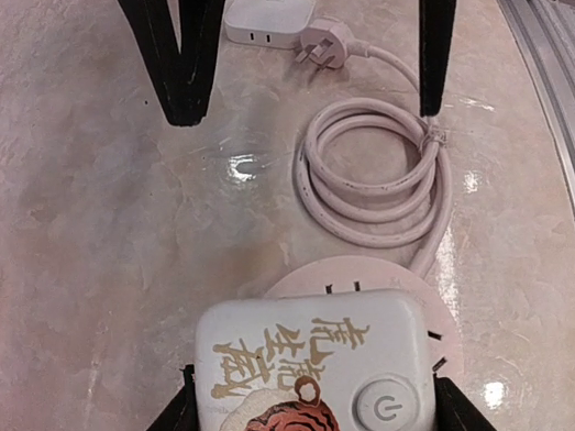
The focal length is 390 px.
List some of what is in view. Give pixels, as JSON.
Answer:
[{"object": "coiled white cable", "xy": [372, 175]}]

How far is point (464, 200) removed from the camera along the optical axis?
0.216 m

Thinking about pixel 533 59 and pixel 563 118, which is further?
pixel 533 59

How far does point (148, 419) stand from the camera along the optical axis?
0.564ft

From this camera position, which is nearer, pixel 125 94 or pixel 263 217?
pixel 263 217

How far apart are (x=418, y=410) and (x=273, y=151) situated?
0.600 ft

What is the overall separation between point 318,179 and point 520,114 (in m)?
0.163

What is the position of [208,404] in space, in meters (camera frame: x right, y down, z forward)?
(-0.018, 0.042, 0.080)

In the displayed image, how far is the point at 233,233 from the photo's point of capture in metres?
0.213

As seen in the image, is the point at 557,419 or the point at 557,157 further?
the point at 557,157

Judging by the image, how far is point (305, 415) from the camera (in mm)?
77

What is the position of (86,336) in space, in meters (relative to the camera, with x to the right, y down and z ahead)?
(-0.113, 0.067, 0.190)

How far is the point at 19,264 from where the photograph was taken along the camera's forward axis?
20.8 cm

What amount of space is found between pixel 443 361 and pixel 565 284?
0.109m

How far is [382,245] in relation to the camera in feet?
0.673

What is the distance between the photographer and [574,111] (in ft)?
0.804

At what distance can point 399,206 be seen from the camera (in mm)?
213

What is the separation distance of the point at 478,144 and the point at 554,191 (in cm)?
6.3
